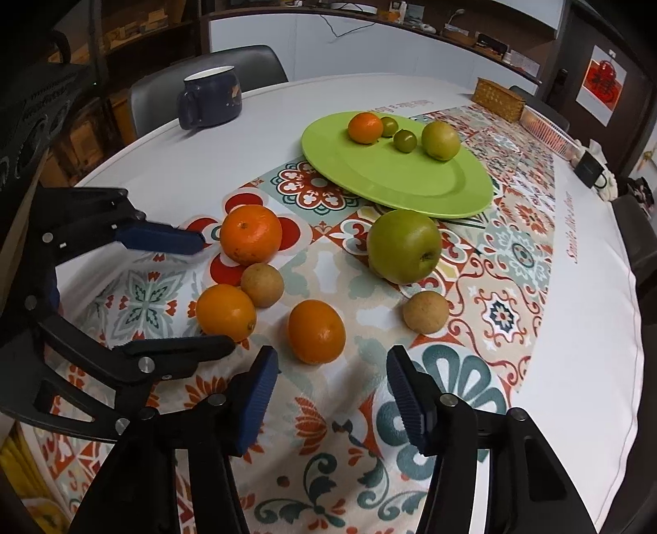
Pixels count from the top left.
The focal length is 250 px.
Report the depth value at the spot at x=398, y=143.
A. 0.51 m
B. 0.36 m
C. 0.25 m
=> C
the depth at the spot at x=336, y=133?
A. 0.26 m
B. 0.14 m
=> A
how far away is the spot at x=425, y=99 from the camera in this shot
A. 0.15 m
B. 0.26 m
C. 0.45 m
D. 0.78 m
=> C
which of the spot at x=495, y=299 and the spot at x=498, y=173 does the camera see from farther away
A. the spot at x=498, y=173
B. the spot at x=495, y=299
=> A
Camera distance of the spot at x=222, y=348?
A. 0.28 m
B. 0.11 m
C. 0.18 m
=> B
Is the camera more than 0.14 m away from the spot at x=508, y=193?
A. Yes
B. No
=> A
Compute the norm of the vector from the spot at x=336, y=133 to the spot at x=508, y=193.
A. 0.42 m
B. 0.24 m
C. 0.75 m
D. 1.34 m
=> B
